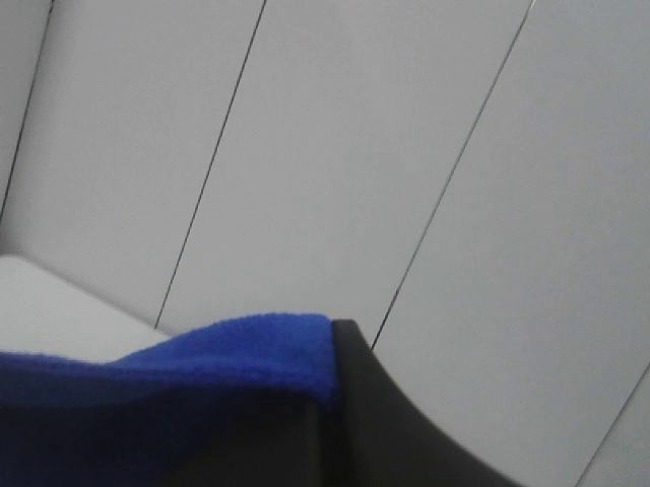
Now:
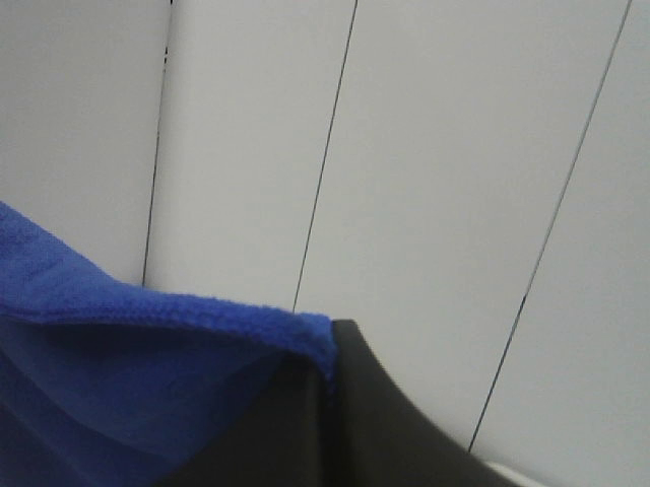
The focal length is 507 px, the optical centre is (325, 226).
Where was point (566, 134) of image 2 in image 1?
[479, 99]
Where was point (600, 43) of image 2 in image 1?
[520, 15]
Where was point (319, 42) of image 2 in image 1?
out of view
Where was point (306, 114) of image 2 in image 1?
[225, 46]
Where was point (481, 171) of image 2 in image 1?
[398, 127]
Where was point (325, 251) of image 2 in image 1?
[229, 195]
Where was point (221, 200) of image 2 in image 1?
[117, 130]
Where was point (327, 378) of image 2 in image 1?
on the gripper
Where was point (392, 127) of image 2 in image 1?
[316, 71]
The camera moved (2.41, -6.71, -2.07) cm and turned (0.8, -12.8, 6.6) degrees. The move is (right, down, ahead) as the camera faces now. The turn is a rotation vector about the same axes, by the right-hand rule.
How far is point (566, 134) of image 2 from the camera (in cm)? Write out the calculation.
Match in image 1: (479, 99)
Lens distortion: small
Corrected for the turn = (479, 99) rotated by (-0.8, 12.8, -6.6) degrees = (595, 69)
Parallax in y = 69 - 134 = -65 px
Pixels from centre = 69 - 226 = -157 px
Depth = (focal length × move down - pixels from centre × move ahead) / parallax = (507 × (-6.71) - (-157) × (-2.07)) / (-65) = (-3401.97 - 324.99) / (-65) = -3726.96 / (-65) = 57.3 cm
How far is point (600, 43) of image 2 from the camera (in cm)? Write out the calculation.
Match in image 1: (520, 15)
Lens distortion: small
Corrected for the turn = (520, 15) rotated by (-0.8, 12.8, -6.6) degrees = (633, -31)
Parallax in y = -31 - 43 = -74 px
Pixels from centre = -31 - 226 = -257 px
Depth = (focal length × move down - pixels from centre × move ahead) / parallax = (507 × (-6.71) - (-257) × (-2.07)) / (-74) = (-3401.97 - 531.99) / (-74) = -3933.96 / (-74) = 53.2 cm
